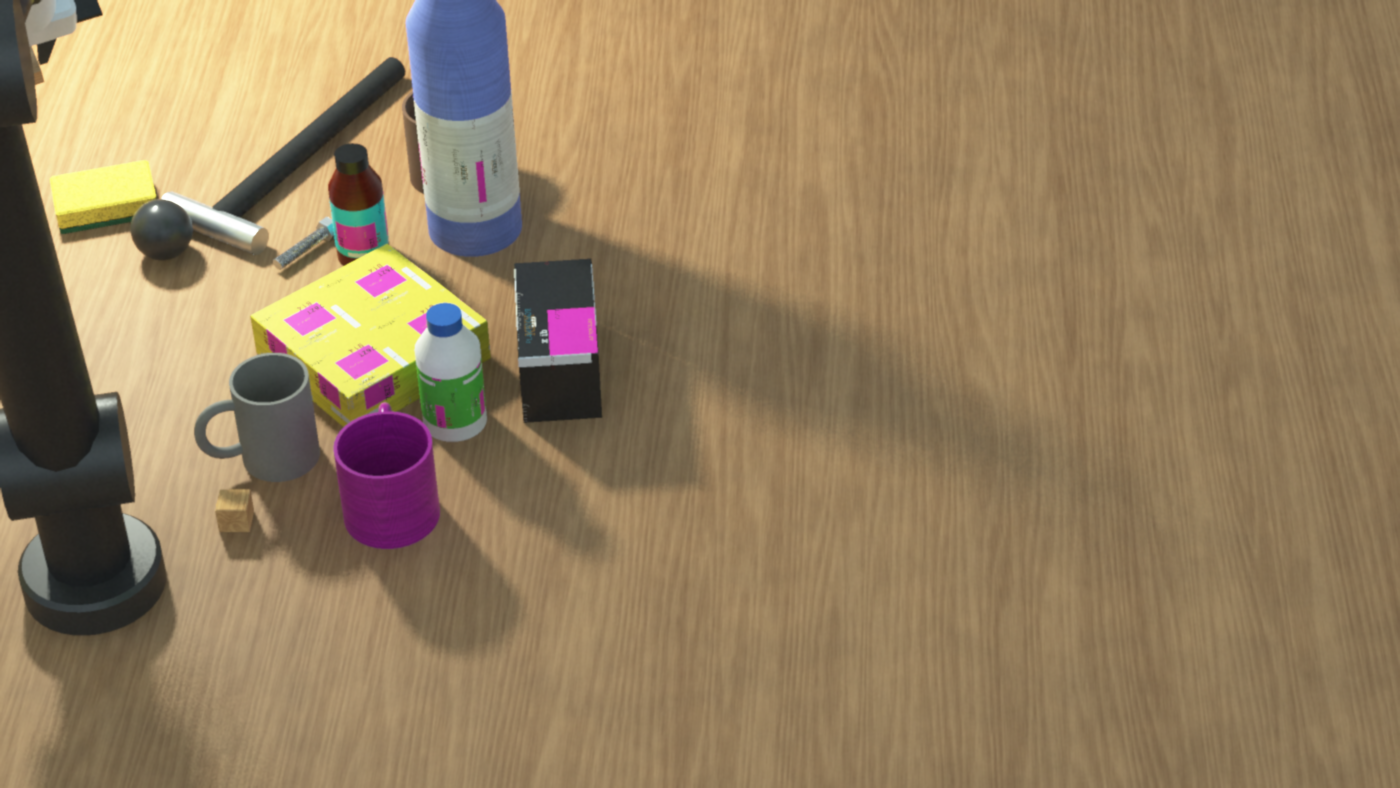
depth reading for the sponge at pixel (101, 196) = 8.4 ft.
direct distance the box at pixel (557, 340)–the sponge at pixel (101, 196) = 1.7 ft.
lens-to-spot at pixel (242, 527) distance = 7.4 ft.
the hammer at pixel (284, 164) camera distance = 8.5 ft.
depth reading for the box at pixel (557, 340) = 7.6 ft.
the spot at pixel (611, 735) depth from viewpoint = 6.8 ft.
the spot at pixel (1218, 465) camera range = 7.5 ft.
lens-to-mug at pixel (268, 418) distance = 7.4 ft.
